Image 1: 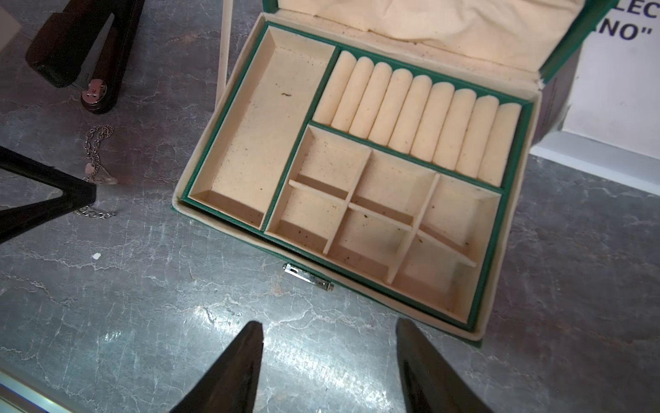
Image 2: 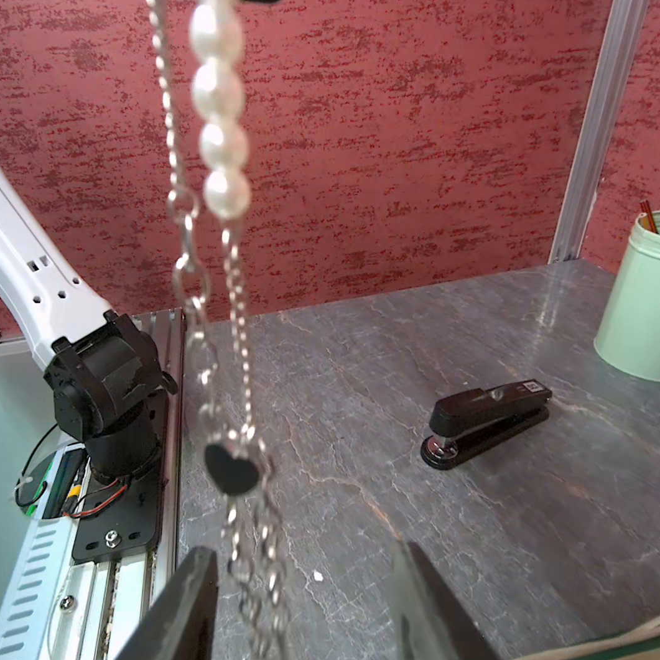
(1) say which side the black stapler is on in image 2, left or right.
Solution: right
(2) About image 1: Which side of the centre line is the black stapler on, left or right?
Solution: left
